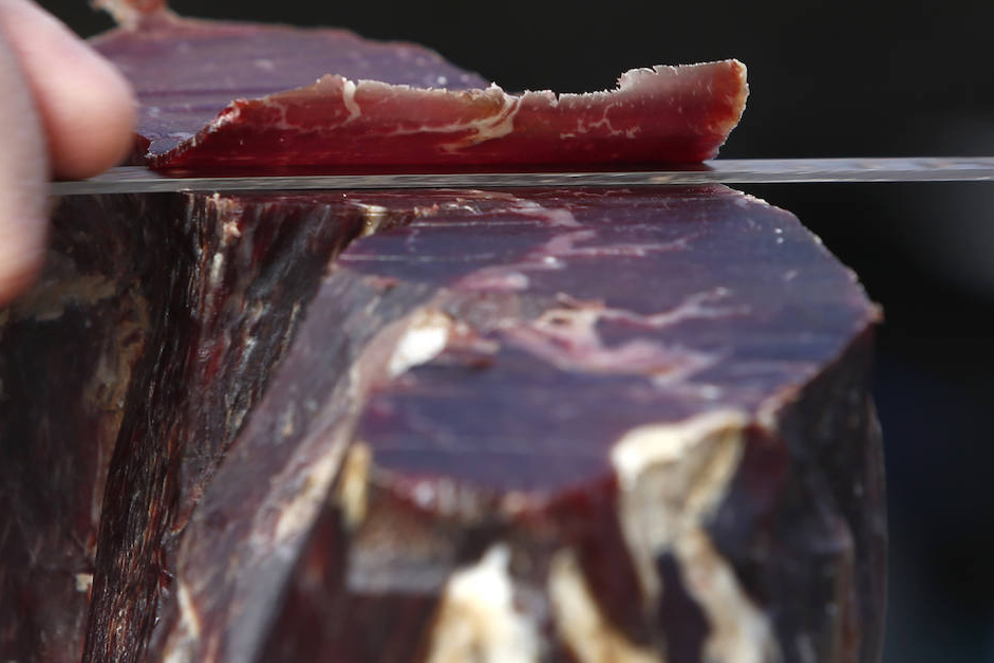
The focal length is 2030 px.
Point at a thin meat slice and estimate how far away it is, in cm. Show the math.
Location: (386, 99)
Opposite edges: (95, 41), (728, 129)
Size in pixels = √((728 − 95)² + (129 − 41)²) = 639 px
Actual size ≈ 8.5 cm
Depth = focal length × actual size / size in pixels = 2030 × 8.5 / 639 = 27.0 cm
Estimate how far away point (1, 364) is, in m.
0.296
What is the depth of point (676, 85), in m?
0.268
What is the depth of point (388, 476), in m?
0.184
